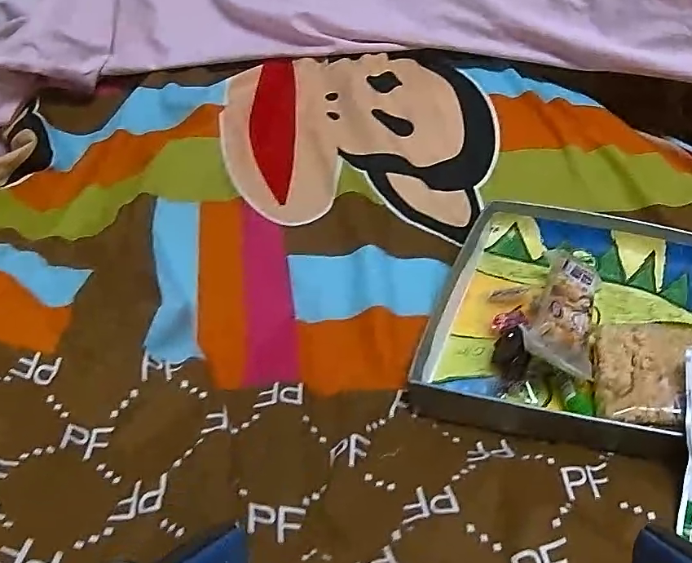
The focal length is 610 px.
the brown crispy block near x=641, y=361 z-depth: 378 millimeters
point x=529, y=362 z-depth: 419 millimeters
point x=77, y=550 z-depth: 261 millimeters
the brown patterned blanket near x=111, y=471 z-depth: 321 millimeters
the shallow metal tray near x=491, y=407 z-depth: 375 millimeters
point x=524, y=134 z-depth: 616 millimeters
